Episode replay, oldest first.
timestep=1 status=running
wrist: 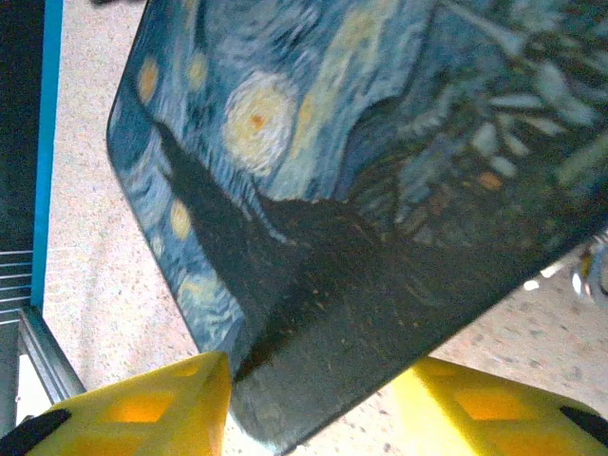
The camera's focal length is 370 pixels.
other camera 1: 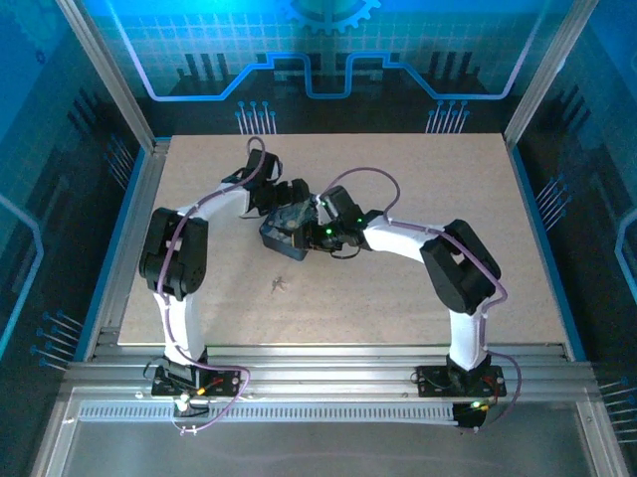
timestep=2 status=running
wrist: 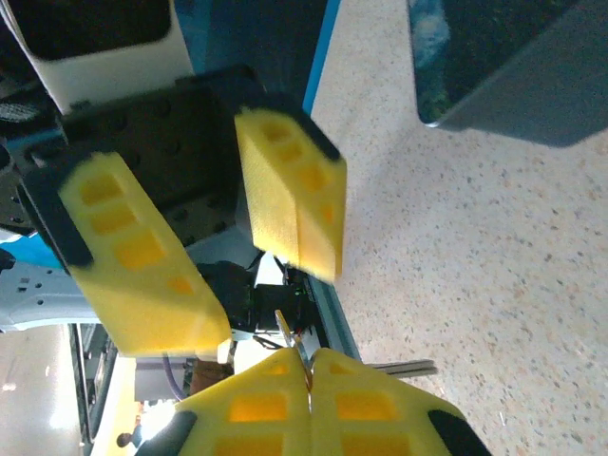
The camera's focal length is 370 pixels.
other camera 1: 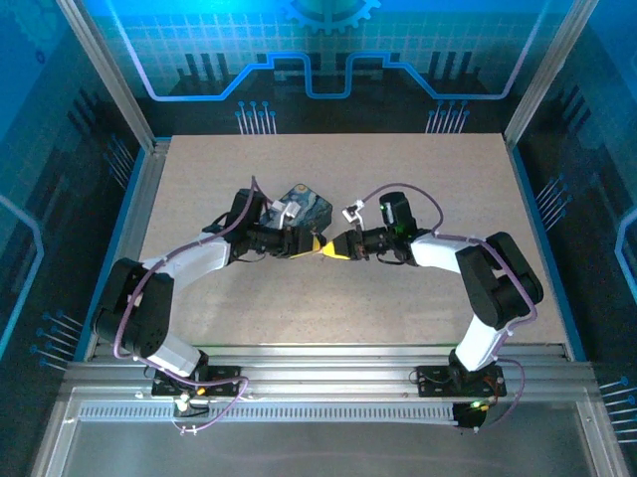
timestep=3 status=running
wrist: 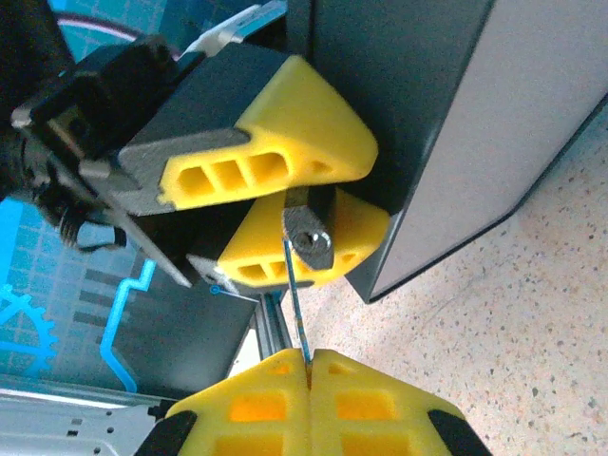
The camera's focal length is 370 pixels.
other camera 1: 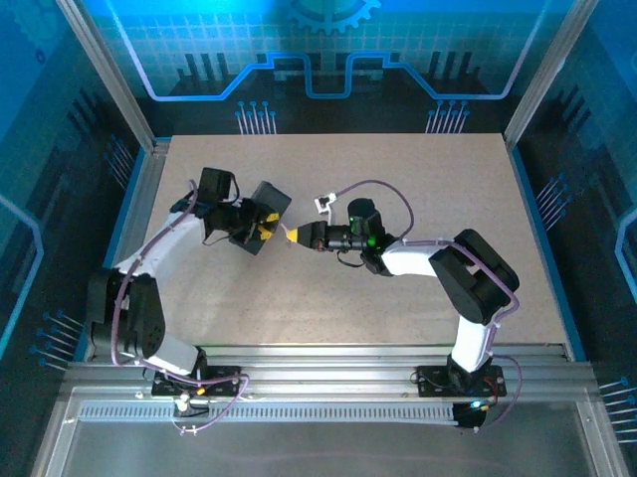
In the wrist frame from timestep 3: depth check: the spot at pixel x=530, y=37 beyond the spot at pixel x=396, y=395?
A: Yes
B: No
A
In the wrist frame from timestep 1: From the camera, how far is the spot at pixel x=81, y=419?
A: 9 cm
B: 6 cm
B
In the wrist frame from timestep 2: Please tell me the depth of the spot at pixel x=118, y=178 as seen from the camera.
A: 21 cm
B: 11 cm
B
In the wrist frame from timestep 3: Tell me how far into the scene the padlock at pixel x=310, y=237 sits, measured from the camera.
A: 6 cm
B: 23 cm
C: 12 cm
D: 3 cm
C
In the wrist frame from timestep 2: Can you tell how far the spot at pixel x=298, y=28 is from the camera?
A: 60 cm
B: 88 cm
A
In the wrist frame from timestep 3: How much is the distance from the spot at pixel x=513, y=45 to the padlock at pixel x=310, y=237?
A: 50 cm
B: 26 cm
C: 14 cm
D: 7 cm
D
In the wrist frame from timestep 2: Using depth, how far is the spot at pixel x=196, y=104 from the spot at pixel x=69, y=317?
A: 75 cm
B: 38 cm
B
